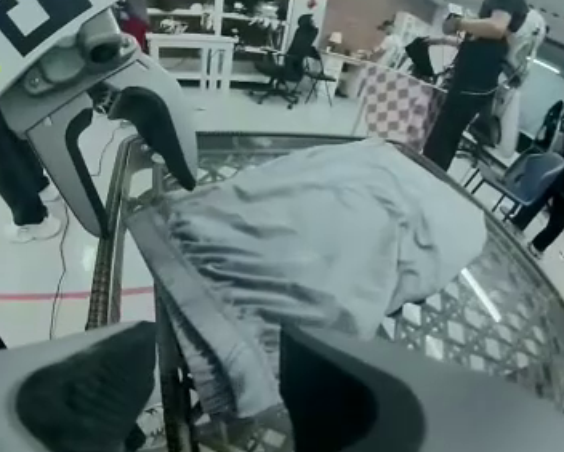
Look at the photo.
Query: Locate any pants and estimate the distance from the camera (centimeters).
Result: <343, 230>, 26.5 centimeters
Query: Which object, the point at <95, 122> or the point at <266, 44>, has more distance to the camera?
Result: The point at <266, 44>
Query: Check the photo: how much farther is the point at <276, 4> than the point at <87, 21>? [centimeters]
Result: About 261.4 centimeters
